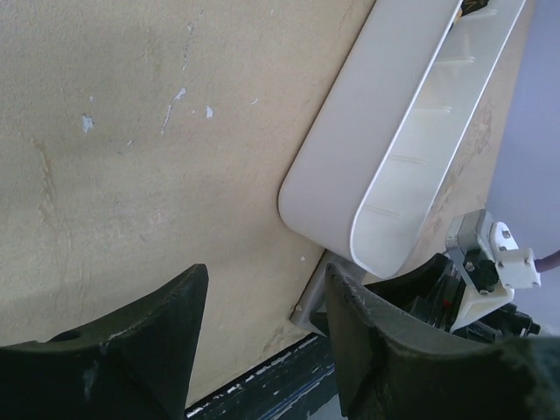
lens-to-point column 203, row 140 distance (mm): 219
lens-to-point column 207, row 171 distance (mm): 227
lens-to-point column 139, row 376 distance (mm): 75
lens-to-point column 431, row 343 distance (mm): 64
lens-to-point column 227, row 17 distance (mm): 207
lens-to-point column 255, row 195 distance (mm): 262
